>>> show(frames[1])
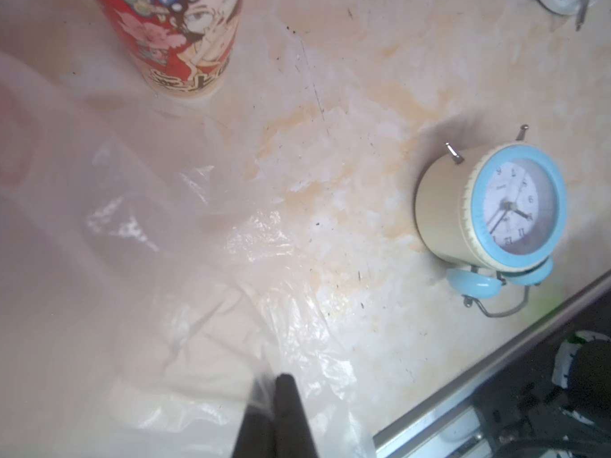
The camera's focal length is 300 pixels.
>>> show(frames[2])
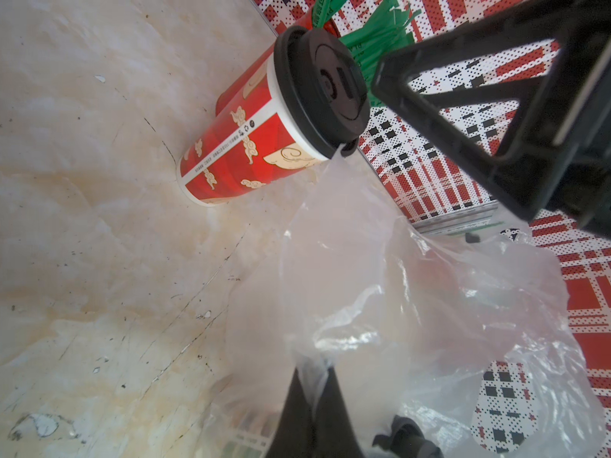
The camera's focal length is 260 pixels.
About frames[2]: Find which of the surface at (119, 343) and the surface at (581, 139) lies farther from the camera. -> the surface at (119, 343)
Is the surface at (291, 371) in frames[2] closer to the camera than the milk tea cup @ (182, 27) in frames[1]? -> nope
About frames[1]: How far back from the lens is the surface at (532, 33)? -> 282 mm
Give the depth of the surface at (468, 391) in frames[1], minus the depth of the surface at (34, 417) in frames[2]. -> 102 mm
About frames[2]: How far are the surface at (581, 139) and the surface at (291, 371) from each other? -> 315 mm
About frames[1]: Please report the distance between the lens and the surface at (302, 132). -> 220 mm
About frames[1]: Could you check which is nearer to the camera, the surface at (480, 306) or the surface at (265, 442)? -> the surface at (265, 442)
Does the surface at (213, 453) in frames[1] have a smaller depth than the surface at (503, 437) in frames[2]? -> yep
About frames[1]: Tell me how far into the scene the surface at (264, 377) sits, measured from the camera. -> 205 mm
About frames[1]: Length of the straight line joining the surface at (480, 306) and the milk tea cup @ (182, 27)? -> 277 mm
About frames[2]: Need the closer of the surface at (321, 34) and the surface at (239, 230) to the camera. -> the surface at (321, 34)
